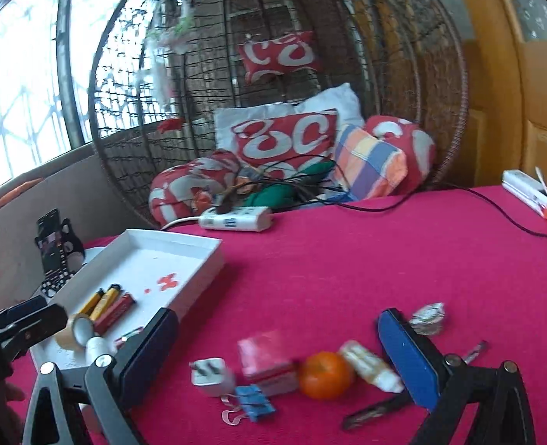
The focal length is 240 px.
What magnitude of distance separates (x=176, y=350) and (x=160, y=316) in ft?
0.544

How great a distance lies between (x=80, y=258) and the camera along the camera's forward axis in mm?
392

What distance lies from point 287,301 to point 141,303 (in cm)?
20.6

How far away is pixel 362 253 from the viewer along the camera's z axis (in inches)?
11.55

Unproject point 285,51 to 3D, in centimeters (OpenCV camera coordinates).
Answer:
(4.1, -66.0, 74.7)

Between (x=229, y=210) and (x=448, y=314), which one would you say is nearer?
(x=448, y=314)

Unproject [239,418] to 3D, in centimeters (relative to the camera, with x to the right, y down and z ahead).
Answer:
(-2.9, 15.6, 14.3)

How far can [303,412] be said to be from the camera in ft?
0.460

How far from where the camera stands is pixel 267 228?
0.406m

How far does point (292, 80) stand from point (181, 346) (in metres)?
1.038

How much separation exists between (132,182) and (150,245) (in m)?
0.272

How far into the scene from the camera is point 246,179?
0.695m

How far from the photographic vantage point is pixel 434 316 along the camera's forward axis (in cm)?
16.8

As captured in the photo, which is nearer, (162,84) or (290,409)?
(290,409)

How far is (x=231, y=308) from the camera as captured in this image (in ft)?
0.858

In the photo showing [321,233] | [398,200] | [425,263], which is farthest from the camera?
[398,200]

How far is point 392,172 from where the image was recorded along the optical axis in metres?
0.389

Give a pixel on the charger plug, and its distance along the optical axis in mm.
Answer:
[211, 377], 157 mm
